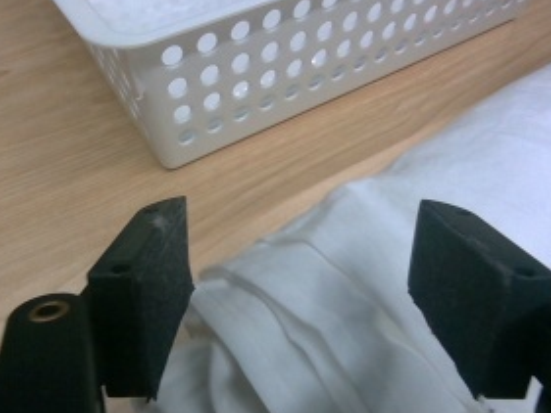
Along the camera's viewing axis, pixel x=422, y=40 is 0.258 metres out.
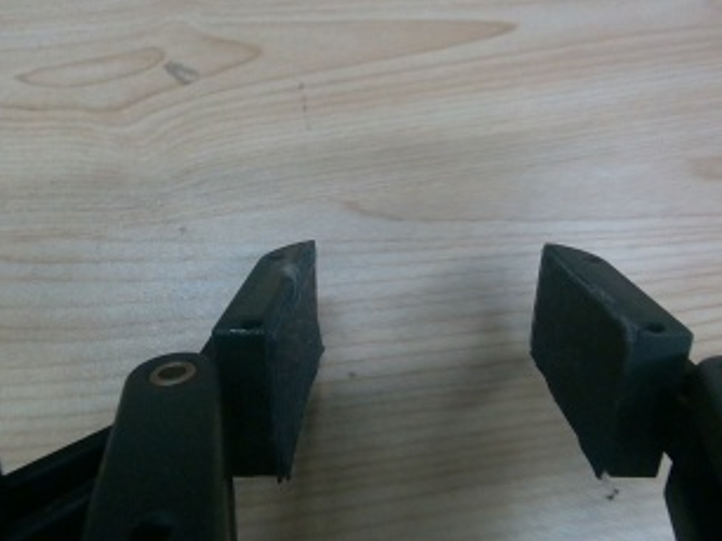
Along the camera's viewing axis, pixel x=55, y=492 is 0.064 metres out.
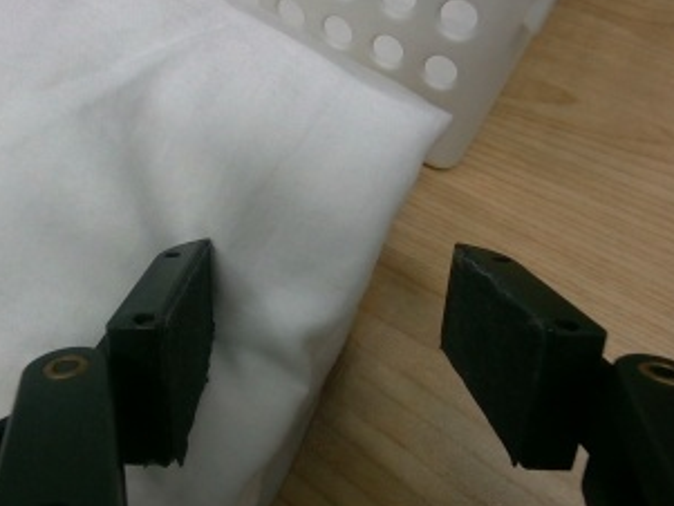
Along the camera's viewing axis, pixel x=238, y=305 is 0.089 metres out.
